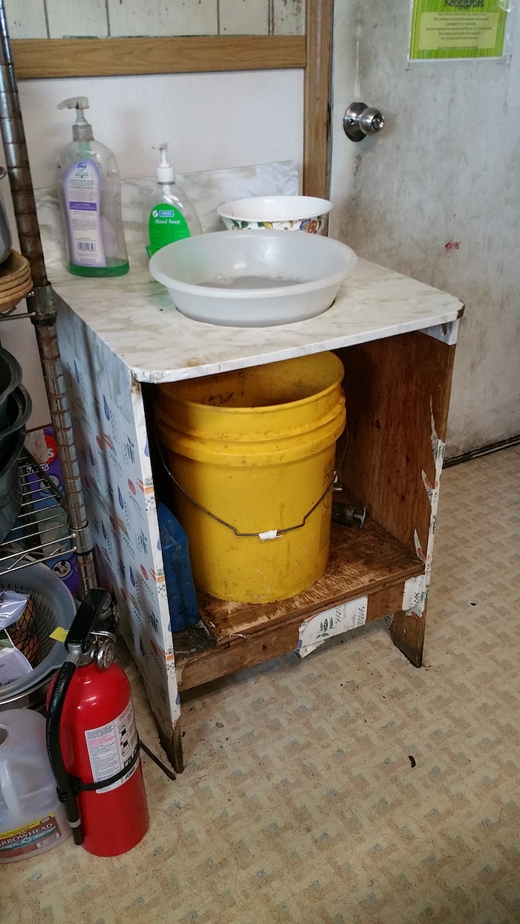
How wide should I open the fingers to get around the soap pump at x=90, y=201?
1: 0.06 meters 2: 0.09 meters
Answer: 2
Check whether the width of the red fire extinguisher is under 0.055 meters.
1: Yes 2: No
Answer: 2
What's the physical length of the soap pump at x=90, y=201?
1: 0.70 meters 2: 0.29 meters 3: 1.09 meters 4: 0.45 meters
Answer: 2
